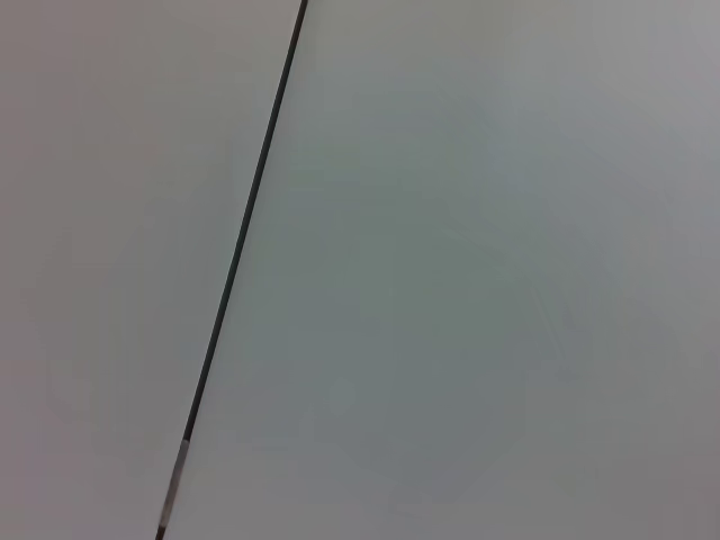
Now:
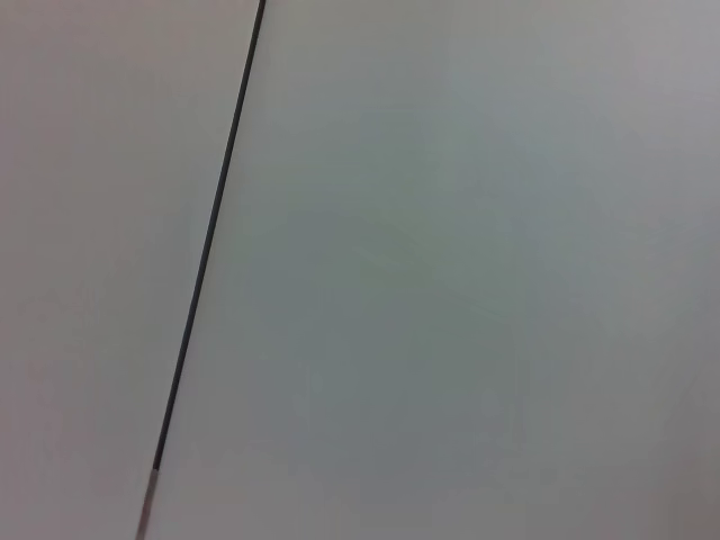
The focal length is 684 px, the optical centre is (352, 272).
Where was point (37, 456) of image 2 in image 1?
[61, 422]
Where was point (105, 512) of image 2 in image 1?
[129, 486]
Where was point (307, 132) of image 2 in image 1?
[360, 93]
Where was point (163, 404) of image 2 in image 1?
[196, 375]
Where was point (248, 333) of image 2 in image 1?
[287, 305]
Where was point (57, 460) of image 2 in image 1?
[82, 428]
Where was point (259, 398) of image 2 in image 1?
[296, 375]
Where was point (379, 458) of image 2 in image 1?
[422, 446]
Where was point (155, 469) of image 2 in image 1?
[186, 440]
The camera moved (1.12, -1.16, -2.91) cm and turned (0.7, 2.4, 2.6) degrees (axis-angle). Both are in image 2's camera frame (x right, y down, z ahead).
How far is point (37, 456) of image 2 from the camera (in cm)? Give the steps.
In image 1: (61, 422)
Lens distortion: small
Corrected for the turn = (61, 422) rotated by (-0.7, -2.4, -2.6) degrees = (33, 448)
Disparity in y = 448 - 456 = -8 px, too small to triangulate
Depth by eye ≈ 36.5 cm
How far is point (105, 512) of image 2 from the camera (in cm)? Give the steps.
In image 1: (129, 486)
Lens distortion: small
Corrected for the turn = (129, 486) rotated by (-0.7, -2.4, -2.6) degrees = (106, 509)
Disparity in y = 509 - 512 = -3 px, too small to triangulate
Depth by eye ≈ 37.5 cm
